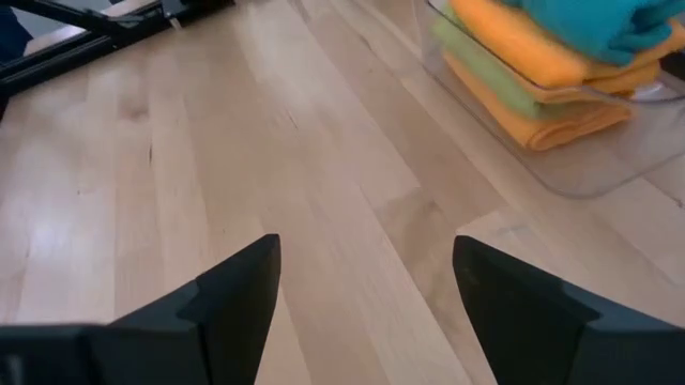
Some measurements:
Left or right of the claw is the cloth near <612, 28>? right
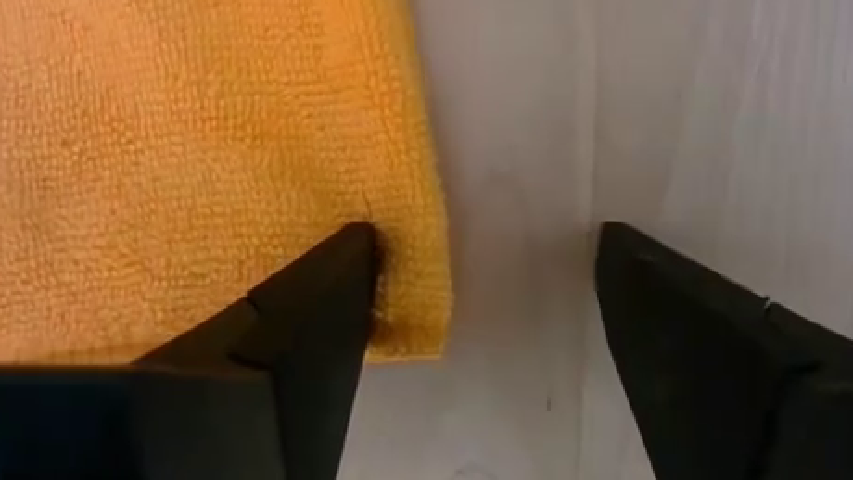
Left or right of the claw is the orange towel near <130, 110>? left
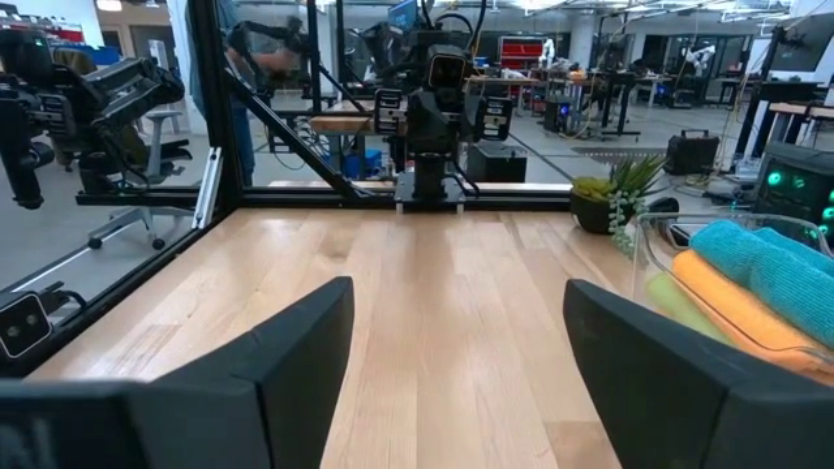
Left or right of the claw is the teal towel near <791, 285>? right
